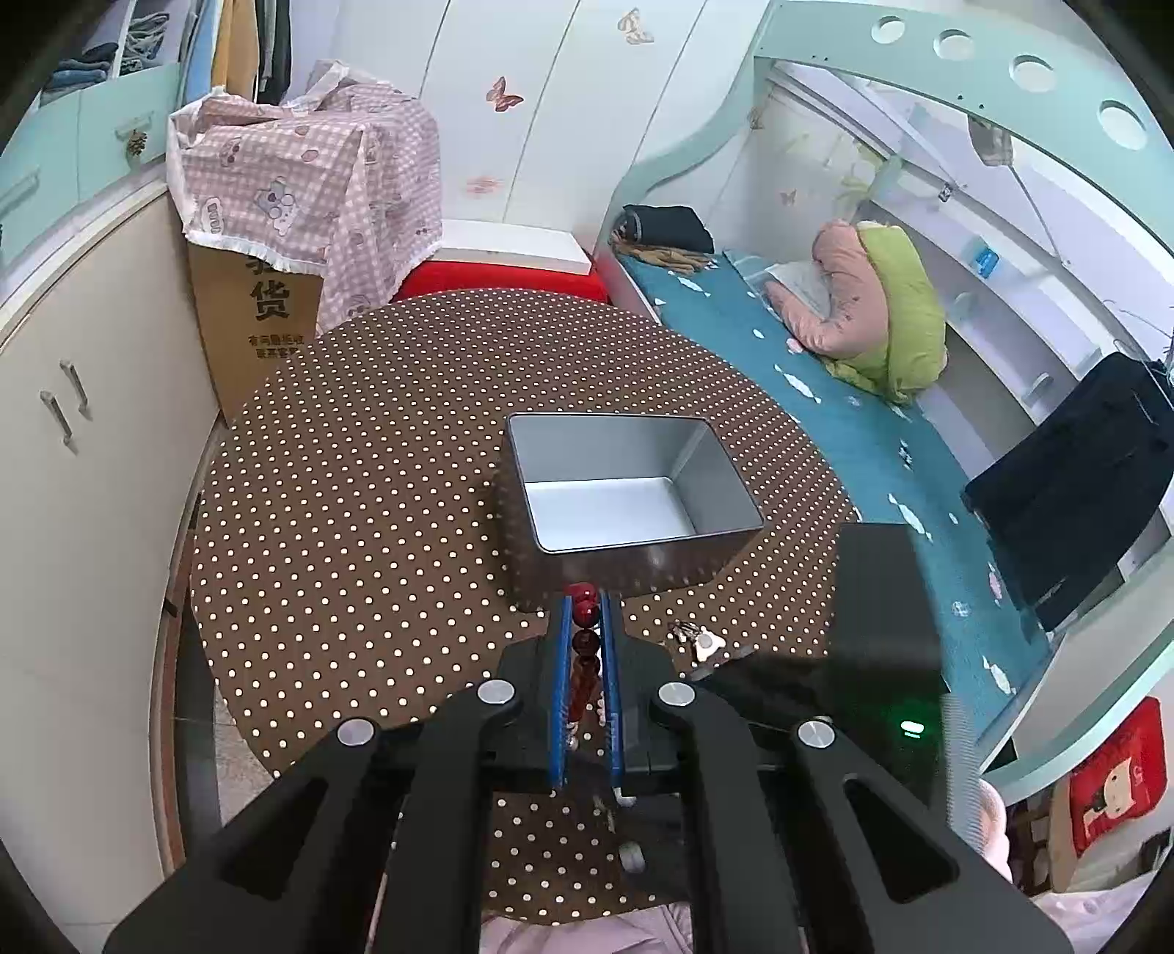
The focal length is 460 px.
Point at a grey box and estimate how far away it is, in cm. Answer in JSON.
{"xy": [633, 505], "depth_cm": 33.1}
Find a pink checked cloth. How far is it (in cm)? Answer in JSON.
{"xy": [323, 183], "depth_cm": 59.3}
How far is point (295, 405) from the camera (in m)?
0.30
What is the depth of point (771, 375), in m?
1.18
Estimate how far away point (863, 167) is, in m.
1.37
